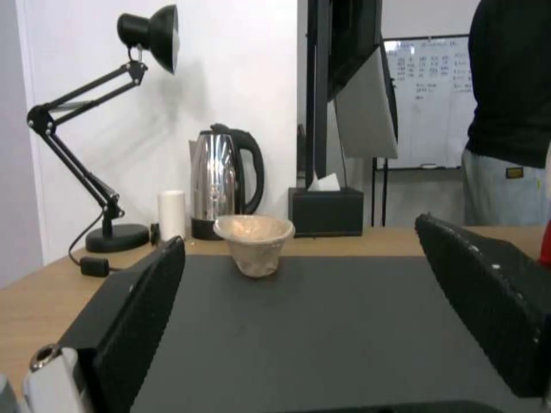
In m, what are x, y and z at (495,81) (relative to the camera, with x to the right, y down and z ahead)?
(0.837, -0.371, 1.047)

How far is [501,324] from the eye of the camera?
3.12 inches

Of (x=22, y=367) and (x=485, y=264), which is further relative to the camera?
(x=22, y=367)

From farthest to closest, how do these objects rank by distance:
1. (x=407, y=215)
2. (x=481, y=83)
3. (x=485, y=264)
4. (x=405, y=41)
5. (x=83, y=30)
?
(x=407, y=215)
(x=405, y=41)
(x=481, y=83)
(x=83, y=30)
(x=485, y=264)

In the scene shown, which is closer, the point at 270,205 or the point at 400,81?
the point at 270,205

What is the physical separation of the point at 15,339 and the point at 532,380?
473 millimetres

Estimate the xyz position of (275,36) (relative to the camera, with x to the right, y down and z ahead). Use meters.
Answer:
(0.003, -0.381, 0.811)

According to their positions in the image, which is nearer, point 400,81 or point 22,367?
point 22,367

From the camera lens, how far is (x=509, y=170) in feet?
3.34

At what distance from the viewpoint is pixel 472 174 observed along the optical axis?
1181 millimetres

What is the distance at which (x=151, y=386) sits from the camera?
27.3 cm

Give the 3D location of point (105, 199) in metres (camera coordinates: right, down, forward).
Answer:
(-0.417, -0.021, 0.687)

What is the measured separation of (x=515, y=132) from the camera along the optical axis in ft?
3.32

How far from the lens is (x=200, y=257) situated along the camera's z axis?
2.013 ft

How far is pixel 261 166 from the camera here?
799 millimetres

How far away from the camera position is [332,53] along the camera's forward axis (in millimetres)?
1027

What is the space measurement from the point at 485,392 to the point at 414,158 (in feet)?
9.13

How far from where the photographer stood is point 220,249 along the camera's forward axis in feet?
2.19

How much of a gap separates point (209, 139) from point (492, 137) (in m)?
1.08

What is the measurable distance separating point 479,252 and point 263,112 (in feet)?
2.60

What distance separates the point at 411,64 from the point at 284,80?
228.5cm

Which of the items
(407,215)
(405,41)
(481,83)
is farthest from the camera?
(407,215)

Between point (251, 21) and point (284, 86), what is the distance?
6.63 inches
